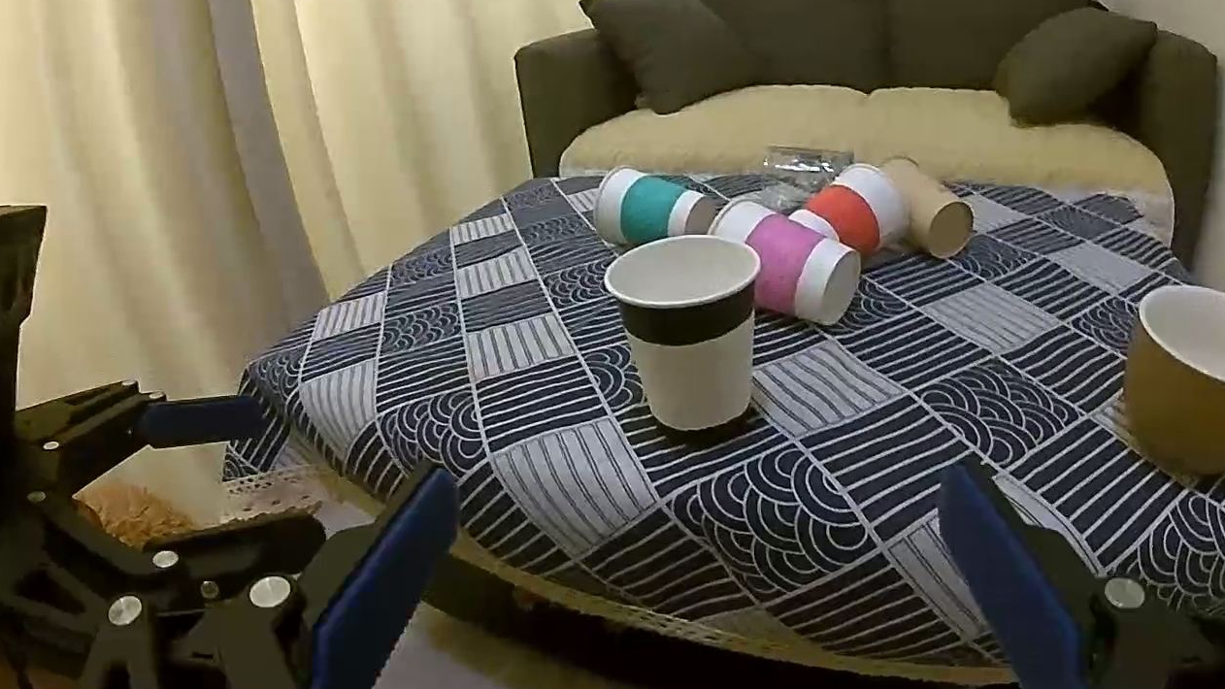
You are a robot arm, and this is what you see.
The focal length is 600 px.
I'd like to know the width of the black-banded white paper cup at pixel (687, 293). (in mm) 59 millimetres
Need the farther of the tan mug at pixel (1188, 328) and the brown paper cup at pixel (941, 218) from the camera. The brown paper cup
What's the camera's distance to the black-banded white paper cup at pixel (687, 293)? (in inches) 10.9 inches
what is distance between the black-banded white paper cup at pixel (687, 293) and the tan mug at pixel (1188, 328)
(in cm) 28.0 centimetres
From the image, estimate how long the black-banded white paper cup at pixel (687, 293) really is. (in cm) 10.0 centimetres
